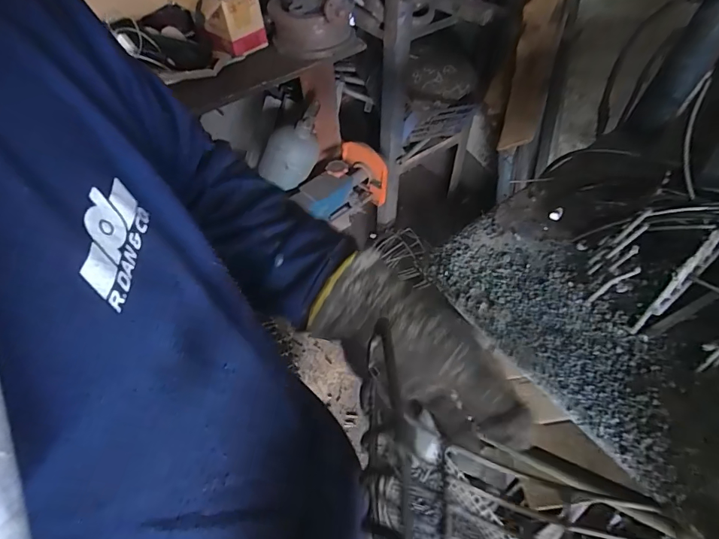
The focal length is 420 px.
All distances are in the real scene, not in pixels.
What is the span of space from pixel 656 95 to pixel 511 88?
0.587 m

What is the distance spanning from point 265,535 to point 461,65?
140.1cm

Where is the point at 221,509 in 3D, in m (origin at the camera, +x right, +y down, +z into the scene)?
(-0.070, 0.119, 0.217)

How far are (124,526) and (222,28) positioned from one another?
3.795ft

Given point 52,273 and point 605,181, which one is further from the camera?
point 605,181

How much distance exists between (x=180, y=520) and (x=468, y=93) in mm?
1366

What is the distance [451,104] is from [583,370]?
1093 mm

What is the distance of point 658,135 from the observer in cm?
59.7

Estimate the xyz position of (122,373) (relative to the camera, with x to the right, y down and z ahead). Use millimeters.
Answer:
(-97, 42, 172)

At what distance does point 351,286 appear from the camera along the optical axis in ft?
0.937

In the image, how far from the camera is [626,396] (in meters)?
0.422

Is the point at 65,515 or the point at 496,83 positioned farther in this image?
the point at 496,83

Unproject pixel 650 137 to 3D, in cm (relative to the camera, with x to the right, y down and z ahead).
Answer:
(40.2, -18.6, 60.2)

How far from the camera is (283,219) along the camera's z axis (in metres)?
0.315

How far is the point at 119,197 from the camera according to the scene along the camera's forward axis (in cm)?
18.0

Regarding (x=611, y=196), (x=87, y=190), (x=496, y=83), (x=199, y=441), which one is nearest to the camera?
(x=87, y=190)

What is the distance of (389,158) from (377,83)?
1.171 feet

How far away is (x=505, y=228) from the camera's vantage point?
1.757 ft

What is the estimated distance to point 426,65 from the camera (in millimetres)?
1378

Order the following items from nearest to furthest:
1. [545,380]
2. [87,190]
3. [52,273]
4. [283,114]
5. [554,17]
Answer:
1. [52,273]
2. [87,190]
3. [545,380]
4. [554,17]
5. [283,114]

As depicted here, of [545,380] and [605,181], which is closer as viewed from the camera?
[545,380]

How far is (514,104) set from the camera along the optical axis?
114.6 cm

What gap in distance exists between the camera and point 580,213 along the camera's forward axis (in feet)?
1.802
